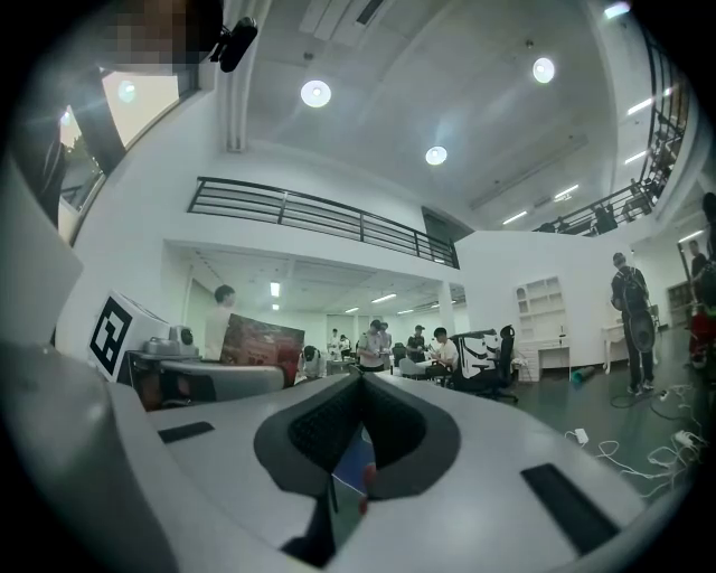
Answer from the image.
Guess how far the surface at x=283, y=140 is from the lens. I need it in m. 3.39
Guess how far the surface at x=309, y=166 is from the lens. I need it in m. 3.87
Guess how far the surface at x=497, y=349 is from the lens. I need it in m. 3.49
Guess how far the surface at x=209, y=231 is from the lens. I need it in m. 2.36
Guess how far the surface at x=290, y=139 is from the lens. I need it in m. 3.43
Guess how far the surface at x=263, y=200 is from the lens. I need it in m. 3.07
